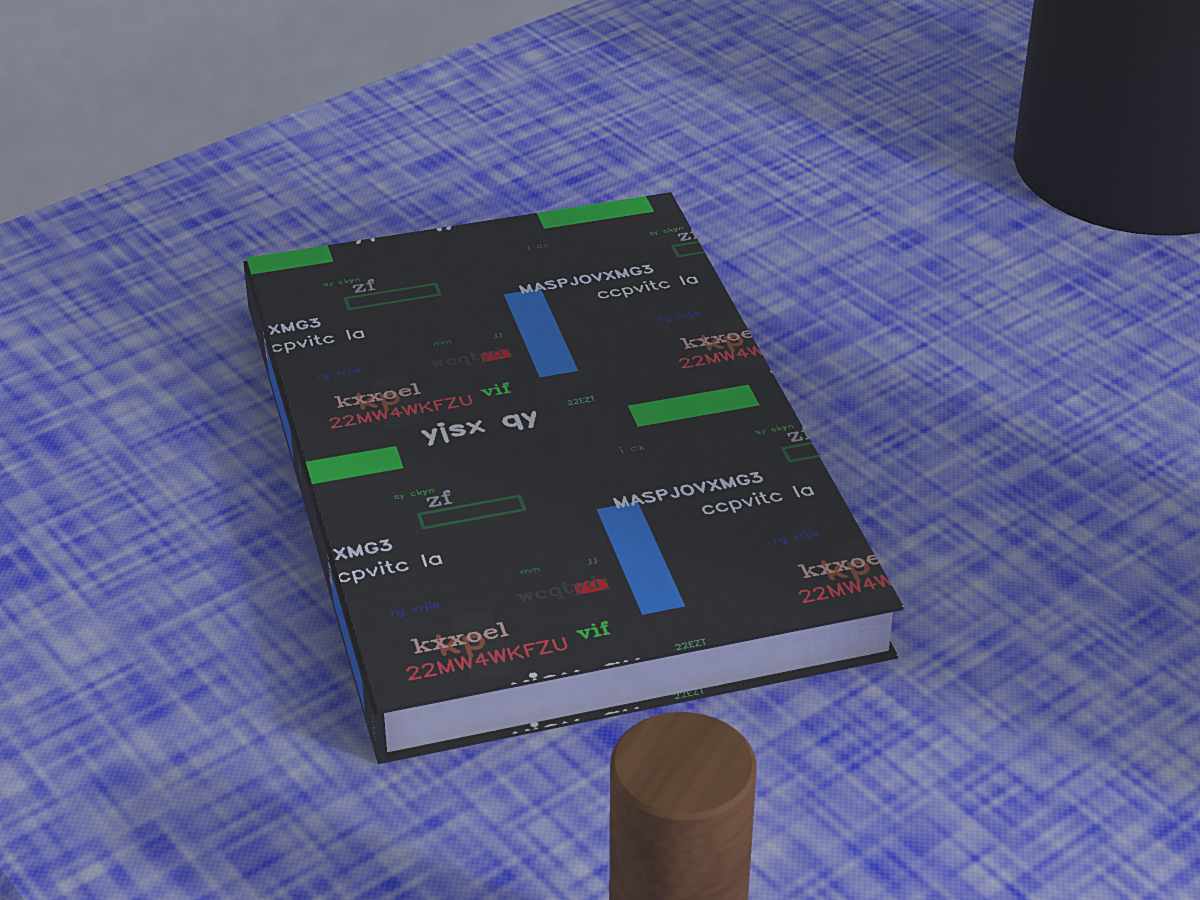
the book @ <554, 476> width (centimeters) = 12.0
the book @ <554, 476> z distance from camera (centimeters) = 54.0
